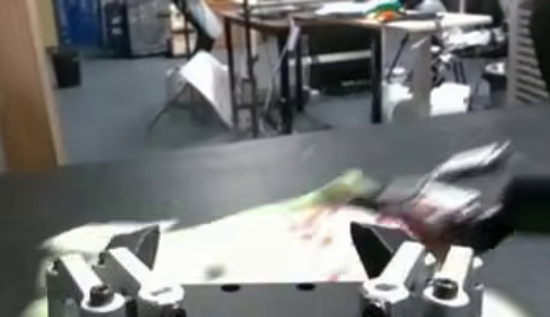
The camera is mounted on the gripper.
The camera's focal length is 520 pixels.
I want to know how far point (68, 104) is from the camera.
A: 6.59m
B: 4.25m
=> B
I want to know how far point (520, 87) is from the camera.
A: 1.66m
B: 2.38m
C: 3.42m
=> A
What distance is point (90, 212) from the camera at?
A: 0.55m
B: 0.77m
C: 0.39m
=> A
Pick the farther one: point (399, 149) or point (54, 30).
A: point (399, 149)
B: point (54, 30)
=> B
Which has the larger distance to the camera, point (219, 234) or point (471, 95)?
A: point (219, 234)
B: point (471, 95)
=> B
